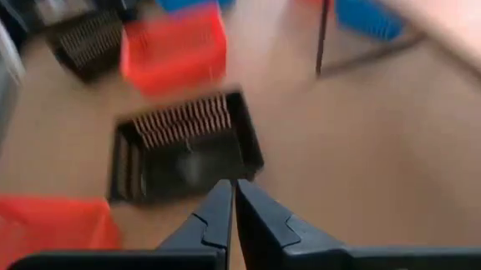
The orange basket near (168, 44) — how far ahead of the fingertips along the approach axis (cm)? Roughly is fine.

35 centimetres.

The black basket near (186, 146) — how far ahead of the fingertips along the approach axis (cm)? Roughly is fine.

21 centimetres.

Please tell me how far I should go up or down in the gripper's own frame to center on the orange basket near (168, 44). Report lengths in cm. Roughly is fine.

6 centimetres up.

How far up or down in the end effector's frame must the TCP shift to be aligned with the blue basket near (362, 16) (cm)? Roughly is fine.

10 centimetres up.

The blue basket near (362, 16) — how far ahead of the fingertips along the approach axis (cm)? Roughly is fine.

30 centimetres.

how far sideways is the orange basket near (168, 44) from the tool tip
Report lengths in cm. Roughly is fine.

8 centimetres left.

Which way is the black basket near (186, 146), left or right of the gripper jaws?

Left.

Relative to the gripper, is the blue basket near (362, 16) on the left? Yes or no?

No.

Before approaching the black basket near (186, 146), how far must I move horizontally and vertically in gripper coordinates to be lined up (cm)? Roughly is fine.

4 centimetres left, 5 centimetres down.

